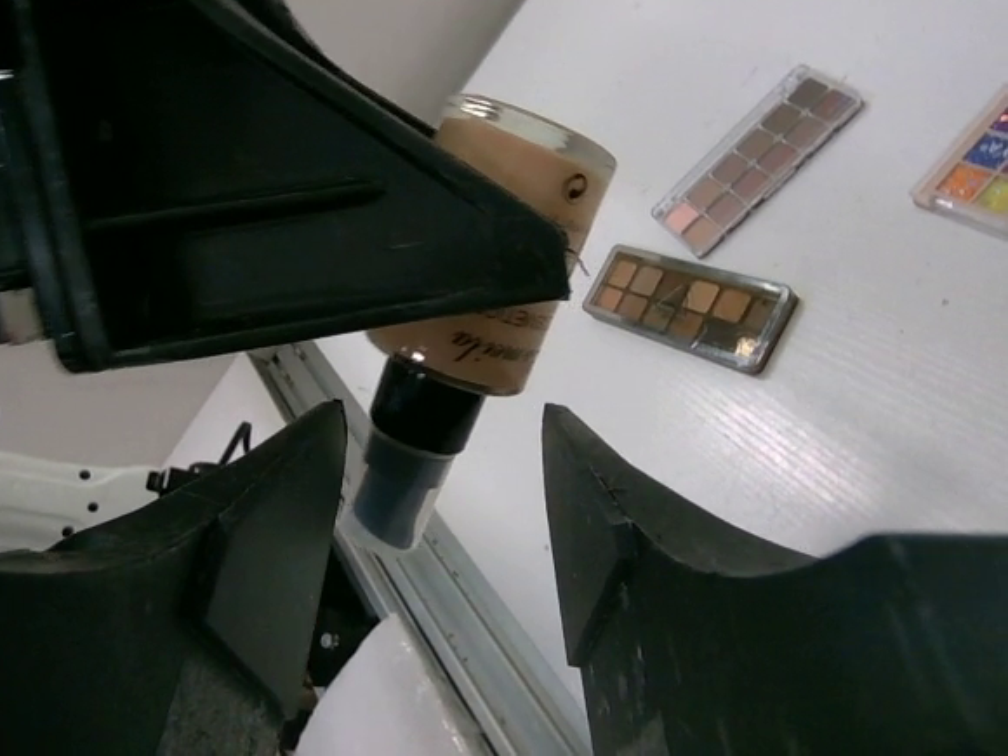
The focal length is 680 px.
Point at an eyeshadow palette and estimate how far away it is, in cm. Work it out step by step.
Location: (809, 108)
Edge pixels: (677, 237), (834, 82)
Size in the image = √((834 − 677)² + (237 − 82)²) = 221 px
Actual size ≈ 12.9 cm
Distance from the camera = focal length × actual size / size in the image = 680 × 12.9 / 221 = 39.7 cm
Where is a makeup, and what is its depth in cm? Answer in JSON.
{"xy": [963, 186], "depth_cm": 33.8}
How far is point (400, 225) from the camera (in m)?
0.12
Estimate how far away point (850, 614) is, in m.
0.04
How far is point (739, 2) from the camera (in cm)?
49.4
